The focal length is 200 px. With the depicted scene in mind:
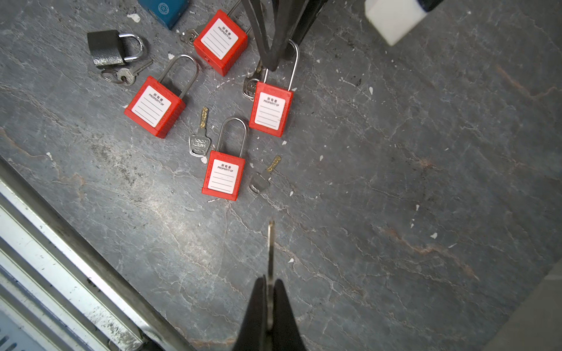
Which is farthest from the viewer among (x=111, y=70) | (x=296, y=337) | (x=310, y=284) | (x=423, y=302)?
(x=423, y=302)

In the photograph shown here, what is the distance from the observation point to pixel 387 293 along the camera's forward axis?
0.271m

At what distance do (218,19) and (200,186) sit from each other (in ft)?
0.554

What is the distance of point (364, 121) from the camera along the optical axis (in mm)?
256

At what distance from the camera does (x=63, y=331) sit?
0.216m

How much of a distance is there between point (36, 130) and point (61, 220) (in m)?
0.092

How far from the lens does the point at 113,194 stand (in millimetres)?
219

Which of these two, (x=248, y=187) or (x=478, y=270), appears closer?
(x=248, y=187)

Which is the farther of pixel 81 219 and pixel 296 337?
pixel 81 219

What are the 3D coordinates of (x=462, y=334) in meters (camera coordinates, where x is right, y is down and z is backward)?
(0.287, 0.219, -0.291)

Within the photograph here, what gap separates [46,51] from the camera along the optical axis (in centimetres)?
20.4

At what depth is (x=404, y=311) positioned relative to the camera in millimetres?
276

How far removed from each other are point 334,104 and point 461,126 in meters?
0.191

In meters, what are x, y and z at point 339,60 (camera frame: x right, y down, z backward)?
(0.088, -0.135, -0.248)

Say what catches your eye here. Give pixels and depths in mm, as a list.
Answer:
- dark grey padlock (106, 47): 201 mm

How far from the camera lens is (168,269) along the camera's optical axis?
23.0 centimetres

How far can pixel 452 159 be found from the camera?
0.277 meters

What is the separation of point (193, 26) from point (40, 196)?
0.241 metres
